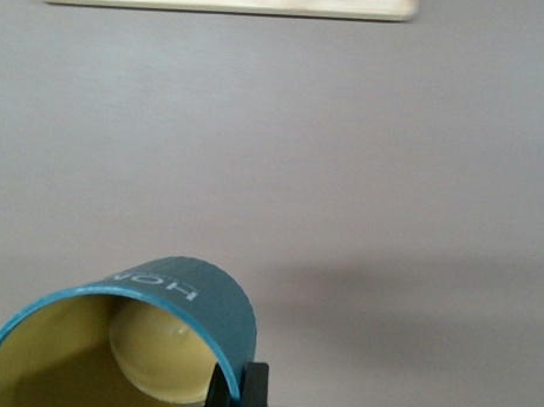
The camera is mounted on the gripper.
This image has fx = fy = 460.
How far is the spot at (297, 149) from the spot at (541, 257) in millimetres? ~252 mm
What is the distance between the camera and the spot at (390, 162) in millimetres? ~425 mm
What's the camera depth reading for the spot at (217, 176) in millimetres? ~435 mm
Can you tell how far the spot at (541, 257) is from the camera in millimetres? ~427 mm
